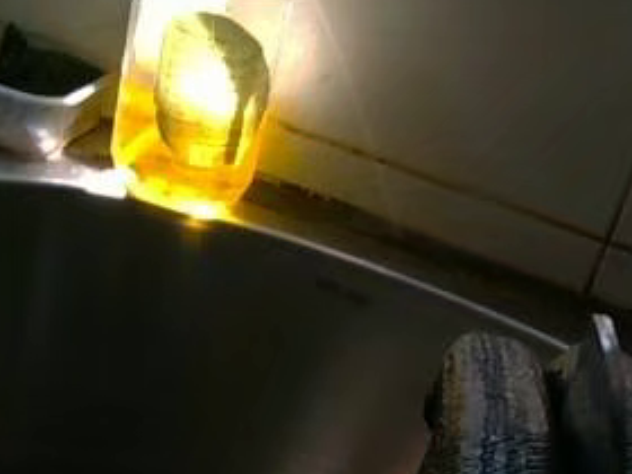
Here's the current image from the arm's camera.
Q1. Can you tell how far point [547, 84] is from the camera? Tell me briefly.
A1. Roughly 46.5 centimetres from the viewpoint.

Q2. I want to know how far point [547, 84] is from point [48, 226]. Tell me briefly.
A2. roughly 25.6 centimetres

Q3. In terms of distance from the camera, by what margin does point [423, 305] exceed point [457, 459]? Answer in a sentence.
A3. The gap is 38.4 centimetres.

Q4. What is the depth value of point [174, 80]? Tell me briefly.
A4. Approximately 45.2 centimetres.

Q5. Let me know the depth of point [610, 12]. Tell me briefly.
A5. 44.4 centimetres or so.

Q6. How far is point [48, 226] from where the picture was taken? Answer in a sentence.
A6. It's roughly 46.7 centimetres from the lens.

